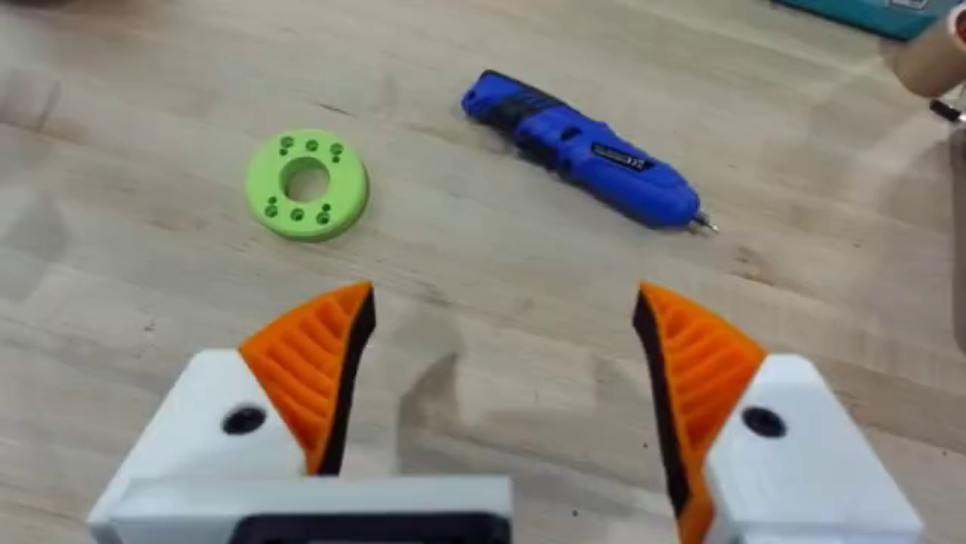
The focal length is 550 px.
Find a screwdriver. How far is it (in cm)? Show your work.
Pixel: (581, 147)
Opposite edges: (474, 83), (711, 229)
Apparent size = √((711 - 474)² + (229 - 83)²) = 278 px
Physical size ≈ 23.3 cm
Distance from the camera = focal length × physical size / apparent size = 550 × 23.3 / 278 = 46.1 cm
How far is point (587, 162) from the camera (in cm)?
43.5
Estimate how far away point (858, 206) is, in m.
0.487
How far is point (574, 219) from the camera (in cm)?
46.3
